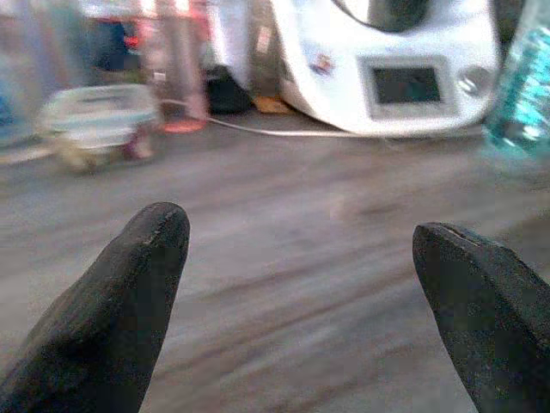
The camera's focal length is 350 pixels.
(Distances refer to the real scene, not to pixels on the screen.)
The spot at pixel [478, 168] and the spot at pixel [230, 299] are 0.296 m apart.
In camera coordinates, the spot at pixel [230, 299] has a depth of 0.204 m.
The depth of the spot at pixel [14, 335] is 0.185 m.
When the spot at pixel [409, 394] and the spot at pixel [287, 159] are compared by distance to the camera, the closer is the spot at pixel [409, 394].
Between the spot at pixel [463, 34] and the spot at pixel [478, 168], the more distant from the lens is the spot at pixel [463, 34].
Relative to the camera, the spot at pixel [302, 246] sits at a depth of 0.246 m.
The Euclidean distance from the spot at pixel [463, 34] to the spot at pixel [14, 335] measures 0.539 m.
